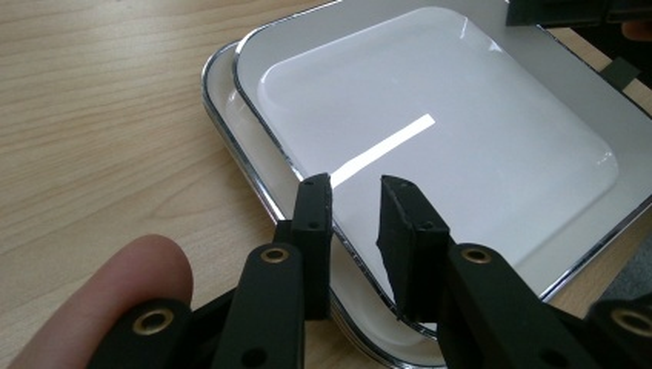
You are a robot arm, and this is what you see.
From where the picture was taken, the top tray at <431, 131> is about 173 mm away.
From where the picture was taken, the spot at pixel <17, 86> is about 142 mm away.
From where the picture was taken, the spot at pixel <623, 136> is about 185 mm away.
From where the picture was taken, the spot at pixel <631, 263> is about 169 mm away.
From where the picture was taken, the spot at pixel <311, 289> is about 73 mm away.
From where the picture was taken, the spot at pixel <294, 148> is about 141 mm away.
In this image, the depth of the spot at pixel <405, 131> is roughly 169 mm.
